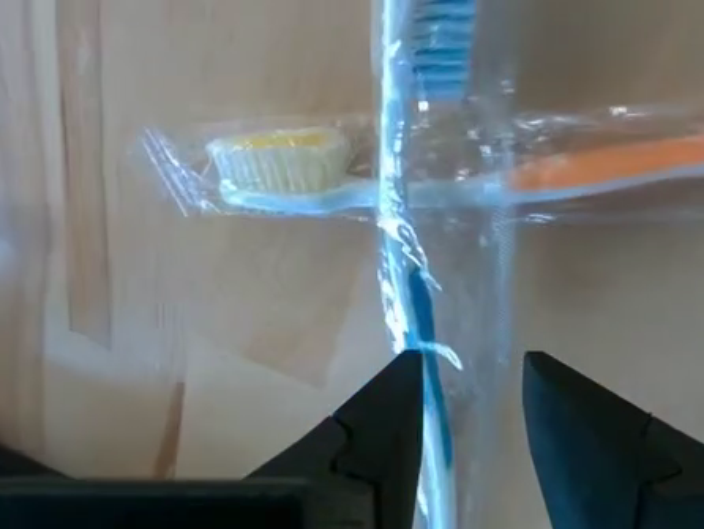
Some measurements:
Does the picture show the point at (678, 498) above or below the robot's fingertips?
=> Below.
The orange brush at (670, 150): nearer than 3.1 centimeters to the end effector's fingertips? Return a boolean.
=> False
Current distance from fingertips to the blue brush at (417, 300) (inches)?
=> 1.1 inches.
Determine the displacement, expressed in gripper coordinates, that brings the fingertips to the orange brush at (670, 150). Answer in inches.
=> Right: 1.7 inches, up: 1.8 inches, forward: 0.5 inches.
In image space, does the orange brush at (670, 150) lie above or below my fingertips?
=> Above.
